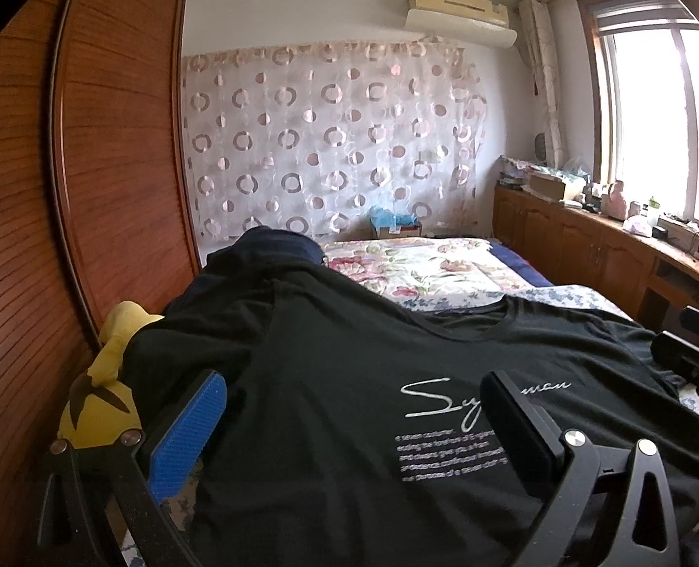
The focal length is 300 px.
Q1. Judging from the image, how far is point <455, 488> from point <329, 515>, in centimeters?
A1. Roughly 9.1 centimeters.

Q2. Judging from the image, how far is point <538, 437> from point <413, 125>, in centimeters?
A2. Roughly 213.0 centimeters.

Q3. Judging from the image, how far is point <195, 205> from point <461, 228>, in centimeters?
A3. Roughly 195.9 centimeters.

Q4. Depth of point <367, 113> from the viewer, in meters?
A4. Roughly 1.786 meters.

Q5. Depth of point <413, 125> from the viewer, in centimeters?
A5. Roughly 183.5 centimeters.

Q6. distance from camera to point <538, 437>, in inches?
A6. Roughly 2.5 inches.

